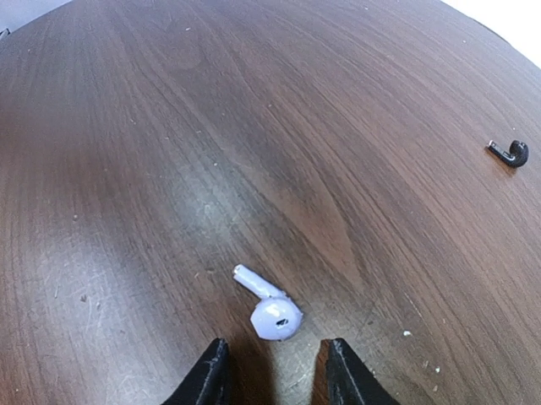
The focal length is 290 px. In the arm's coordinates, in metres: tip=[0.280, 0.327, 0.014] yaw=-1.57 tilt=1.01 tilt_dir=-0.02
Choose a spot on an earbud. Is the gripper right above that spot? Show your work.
Earbud: pixel (276, 316)
Going straight down, the gripper lands at: (279, 354)
Offset right in the image ≈ -0.001 m
Offset up in the image ≈ 0.013 m
Image right, in the arm's axes = (cos(yaw), sin(yaw)) = (cos(-1.57), sin(-1.57)) = (0.001, -1.000)
Image up, in the arm's axes = (-sin(yaw), cos(yaw)) = (1.000, 0.001)
Move = offset right · image right + offset up · image up = -0.001 · (0.001, -1.000) + 0.013 · (1.000, 0.001) = (0.013, 0.001) m
Goal = tip + move = (0.280, 0.327) + (0.013, 0.001) = (0.293, 0.328) m
Distance to move = √(0.013² + 0.001²) = 0.013 m
Lined up (within 0.02 m)? 0.013 < 0.02, so yes
